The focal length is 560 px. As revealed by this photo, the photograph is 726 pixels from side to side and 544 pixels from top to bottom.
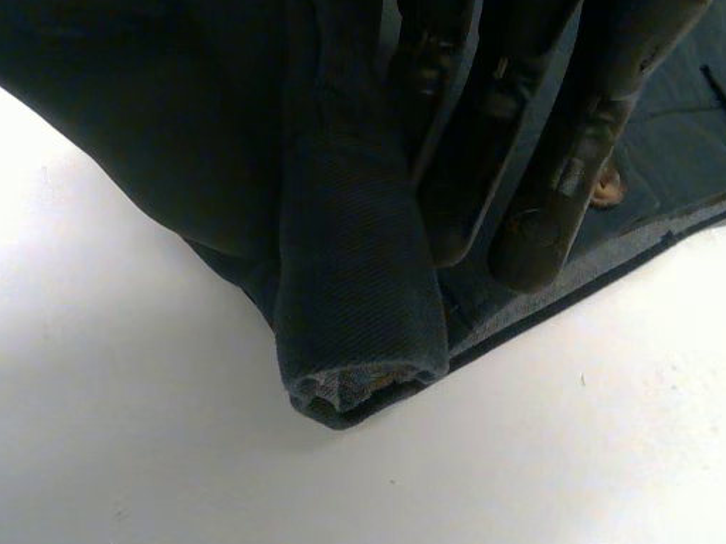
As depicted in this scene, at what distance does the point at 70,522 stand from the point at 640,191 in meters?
0.203

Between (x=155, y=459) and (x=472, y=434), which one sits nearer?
(x=155, y=459)

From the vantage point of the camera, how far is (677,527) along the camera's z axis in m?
0.154

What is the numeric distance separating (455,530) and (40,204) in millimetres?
119

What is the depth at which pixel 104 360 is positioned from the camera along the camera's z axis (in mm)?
113

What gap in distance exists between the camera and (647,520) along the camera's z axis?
0.496ft

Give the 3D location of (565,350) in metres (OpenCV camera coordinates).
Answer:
(0.059, 0.023, 0.164)

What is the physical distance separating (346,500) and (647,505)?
89 mm

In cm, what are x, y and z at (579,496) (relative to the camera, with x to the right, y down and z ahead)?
(5.6, 5.9, 14.5)

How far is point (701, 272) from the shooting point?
0.674ft

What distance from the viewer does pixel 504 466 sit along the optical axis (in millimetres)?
140

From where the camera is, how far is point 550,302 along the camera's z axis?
0.555 feet

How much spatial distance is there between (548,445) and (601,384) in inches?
1.17

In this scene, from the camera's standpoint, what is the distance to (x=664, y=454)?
0.163 meters

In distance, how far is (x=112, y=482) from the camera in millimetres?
106

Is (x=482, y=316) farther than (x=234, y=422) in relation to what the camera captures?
Yes

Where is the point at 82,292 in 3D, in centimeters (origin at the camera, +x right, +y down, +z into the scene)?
(-5.9, 0.4, 11.7)

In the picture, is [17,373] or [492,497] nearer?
[17,373]

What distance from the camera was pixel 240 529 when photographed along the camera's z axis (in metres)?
0.111

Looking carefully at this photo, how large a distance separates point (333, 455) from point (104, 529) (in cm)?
4.8
